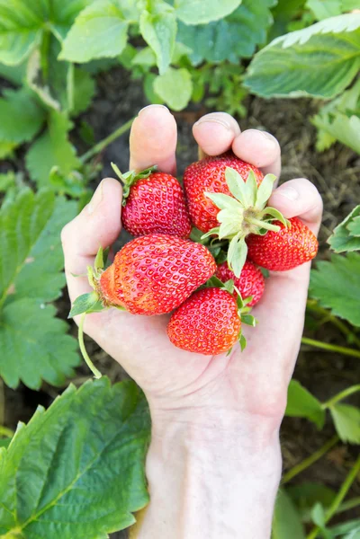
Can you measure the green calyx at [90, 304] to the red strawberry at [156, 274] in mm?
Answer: Roughly 31 millimetres
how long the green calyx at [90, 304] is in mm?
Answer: Roughly 55 millimetres
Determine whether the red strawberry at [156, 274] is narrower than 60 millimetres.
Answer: Yes
